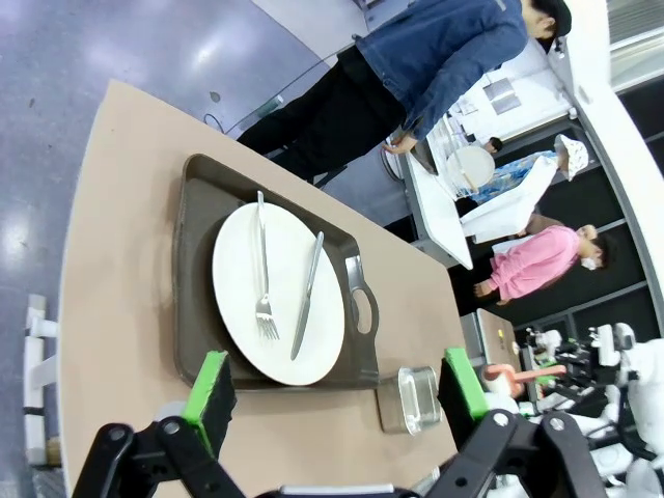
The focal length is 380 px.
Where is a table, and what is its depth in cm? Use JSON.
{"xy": [115, 259], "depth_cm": 33.3}
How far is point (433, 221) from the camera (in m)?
1.421
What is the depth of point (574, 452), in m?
0.075
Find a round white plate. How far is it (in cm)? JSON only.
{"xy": [285, 269], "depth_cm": 53.0}
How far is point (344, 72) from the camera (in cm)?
109.3
